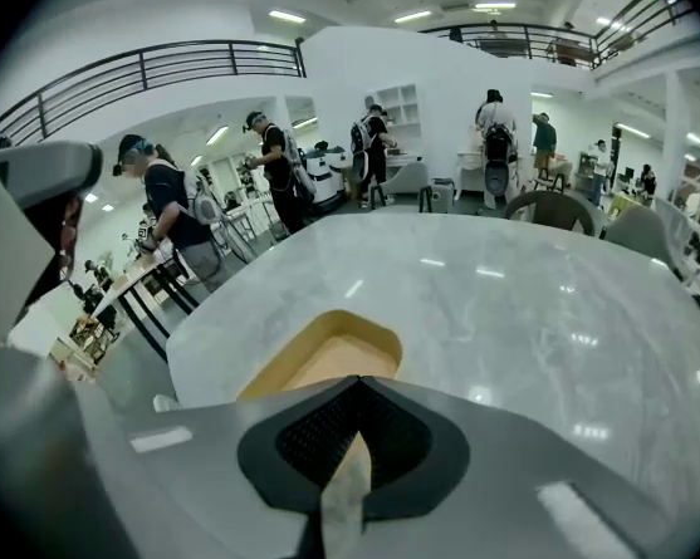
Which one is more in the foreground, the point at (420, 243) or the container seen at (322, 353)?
the container seen at (322, 353)
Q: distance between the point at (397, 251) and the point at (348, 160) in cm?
approximately 376.2 centimeters
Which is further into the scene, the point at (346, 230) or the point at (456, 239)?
the point at (346, 230)
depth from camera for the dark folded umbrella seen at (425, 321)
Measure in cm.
I don't see the dark folded umbrella anywhere in the frame.
